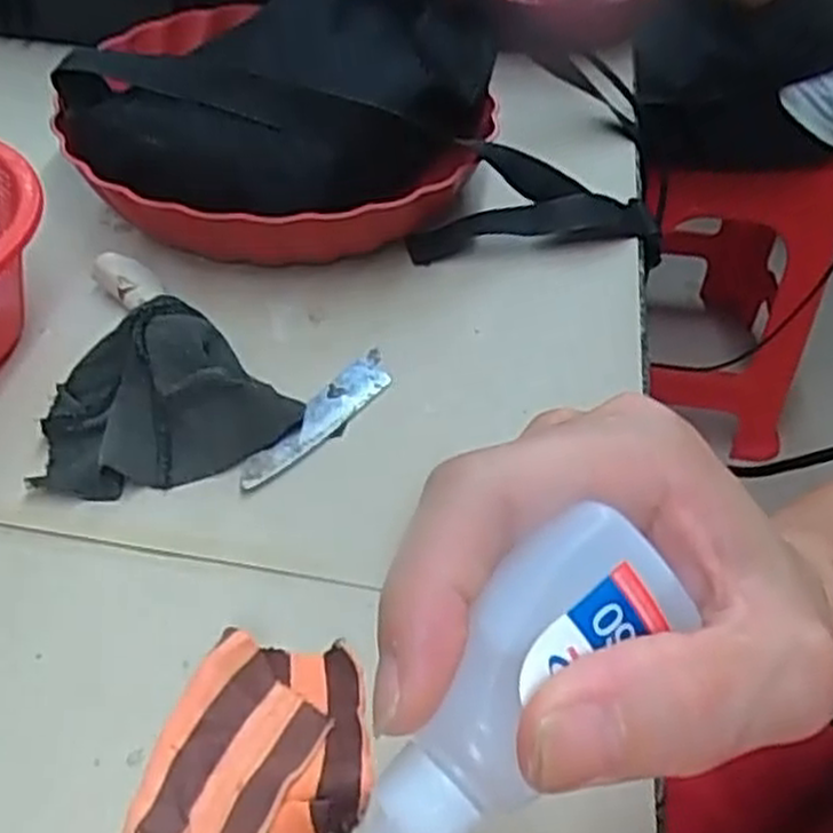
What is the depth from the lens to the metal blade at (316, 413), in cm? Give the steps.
Opposite edges: (242, 492), (382, 361)
True size parallel to the image plane ~ 8.8 cm
Size in pixels = sqrt((382 - 242)**2 + (492 - 361)**2) = 192 px
Focal length ~ 890 px
Distance from the camera = focal length * true size / size in pixels = 890 * 8.8 / 192 = 40.8 cm
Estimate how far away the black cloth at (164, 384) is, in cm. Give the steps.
Opposite edges: (194, 308), (35, 487)
True size parallel to the image plane ~ 10.5 cm
Size in pixels = sqrt((194 - 35)**2 + (487 - 308)**2) = 239 px
Distance from the camera = focal length * true size / size in pixels = 890 * 10.5 / 239 = 39.1 cm
